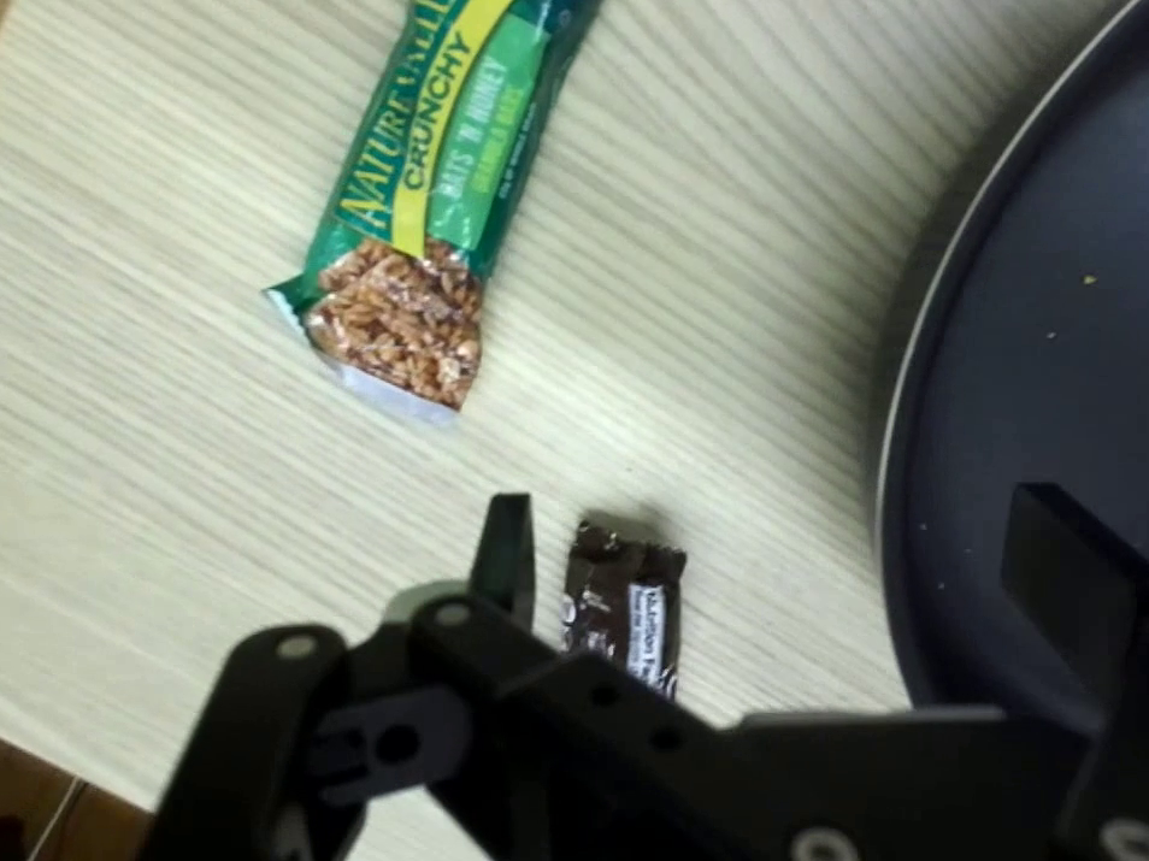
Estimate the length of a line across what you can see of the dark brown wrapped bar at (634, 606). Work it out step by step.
Actual size ≈ 3.3 cm
Endpoints: (564, 602), (679, 610)
Size in the image = √((679 − 564)² + (610 − 602)²) = 115 px
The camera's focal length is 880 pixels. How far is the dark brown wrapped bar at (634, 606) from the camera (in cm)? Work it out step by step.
Distance from the camera = focal length × actual size / size in the image = 880 × 3.3 / 115 = 25.3 cm
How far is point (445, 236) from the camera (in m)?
0.208
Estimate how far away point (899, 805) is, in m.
0.082
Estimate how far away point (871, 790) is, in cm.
8.4
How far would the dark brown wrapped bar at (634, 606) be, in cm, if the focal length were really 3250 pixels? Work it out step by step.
Distance from the camera = focal length × actual size / size in the image = 3250 × 3.3 / 115 = 93.3 cm
